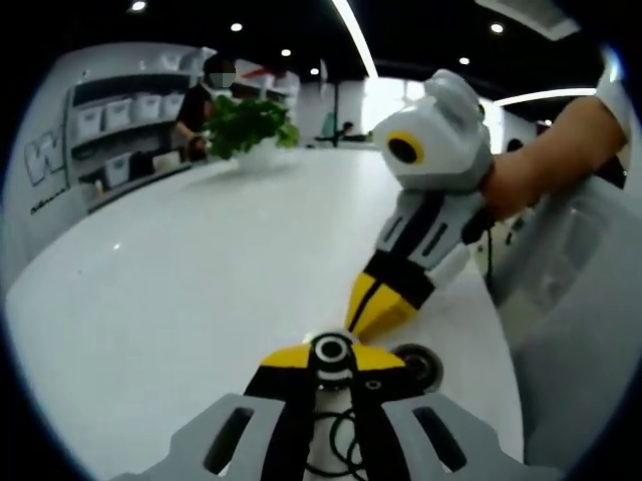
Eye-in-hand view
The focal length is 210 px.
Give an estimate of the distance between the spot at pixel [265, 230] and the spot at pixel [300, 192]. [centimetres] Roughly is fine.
~20 cm

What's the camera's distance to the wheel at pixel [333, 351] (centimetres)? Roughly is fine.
~12 cm

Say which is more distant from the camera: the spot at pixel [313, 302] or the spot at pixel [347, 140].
the spot at pixel [347, 140]

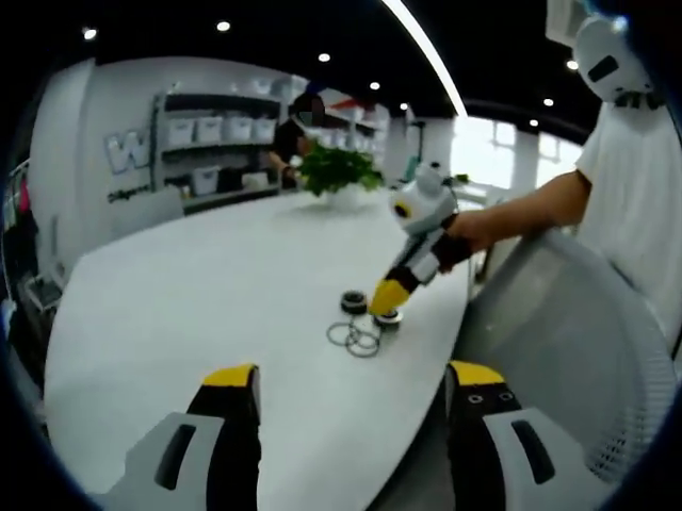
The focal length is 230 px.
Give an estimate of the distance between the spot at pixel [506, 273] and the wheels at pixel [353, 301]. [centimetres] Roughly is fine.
~26 cm

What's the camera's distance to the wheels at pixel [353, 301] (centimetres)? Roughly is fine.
~34 cm

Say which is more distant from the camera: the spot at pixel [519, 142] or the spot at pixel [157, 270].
the spot at pixel [519, 142]

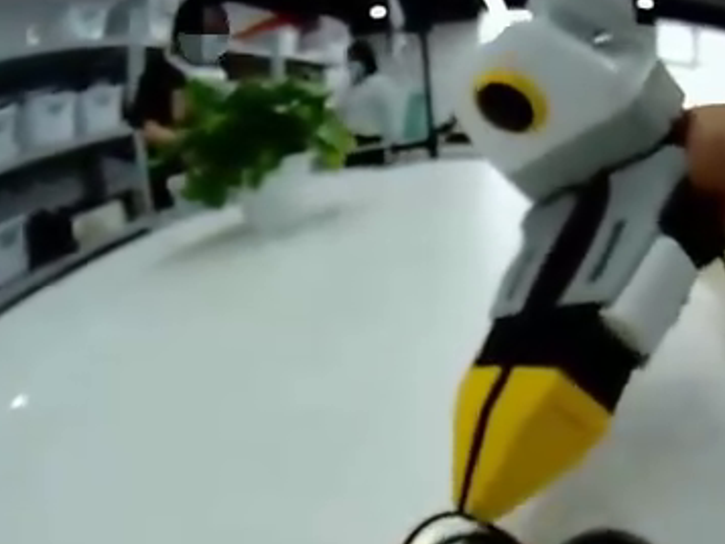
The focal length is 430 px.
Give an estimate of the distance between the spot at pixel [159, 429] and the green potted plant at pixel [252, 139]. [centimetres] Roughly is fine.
~54 cm

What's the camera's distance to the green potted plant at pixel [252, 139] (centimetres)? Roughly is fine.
~67 cm

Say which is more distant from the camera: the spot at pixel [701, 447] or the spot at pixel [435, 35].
the spot at pixel [435, 35]

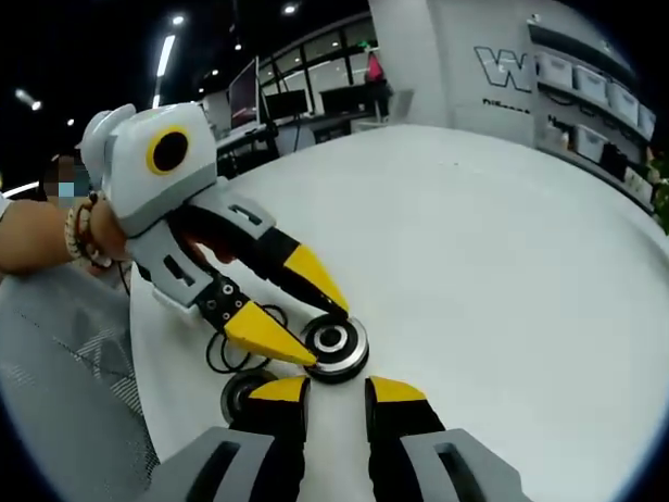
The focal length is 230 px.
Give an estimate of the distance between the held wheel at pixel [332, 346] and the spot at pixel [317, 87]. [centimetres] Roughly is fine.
~418 cm

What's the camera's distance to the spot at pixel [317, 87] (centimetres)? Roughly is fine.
~319 cm

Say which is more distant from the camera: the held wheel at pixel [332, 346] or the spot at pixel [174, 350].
the spot at pixel [174, 350]

